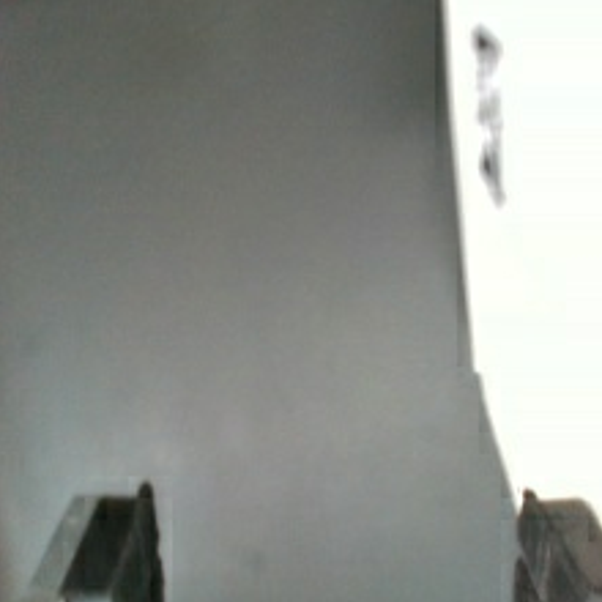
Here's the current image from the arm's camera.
(1) is the surface at column 409, row 143 nearer to camera compared to the surface at column 162, row 398
Reply YES or NO.
Solution: YES
(2) Estimate how far from the lens the surface at column 411, row 179 is.
Solution: 12.1 cm
(3) From where the camera sits, does the surface at column 436, row 25 lie nearer than the surface at column 335, row 507? Reply YES or NO.
Solution: YES
